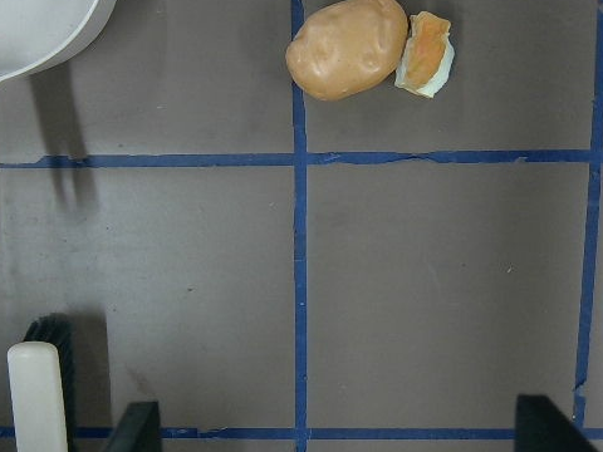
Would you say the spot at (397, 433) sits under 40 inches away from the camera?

yes

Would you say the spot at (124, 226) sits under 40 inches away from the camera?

yes

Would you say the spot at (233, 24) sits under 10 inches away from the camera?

no

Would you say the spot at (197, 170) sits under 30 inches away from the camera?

yes

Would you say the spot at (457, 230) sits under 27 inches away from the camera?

yes

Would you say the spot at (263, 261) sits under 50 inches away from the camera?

yes

